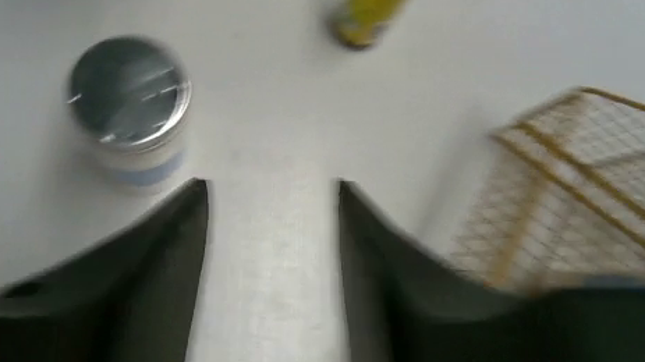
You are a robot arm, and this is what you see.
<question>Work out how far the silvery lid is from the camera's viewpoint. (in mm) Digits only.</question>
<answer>266</answer>
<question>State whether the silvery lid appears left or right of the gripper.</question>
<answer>left</answer>
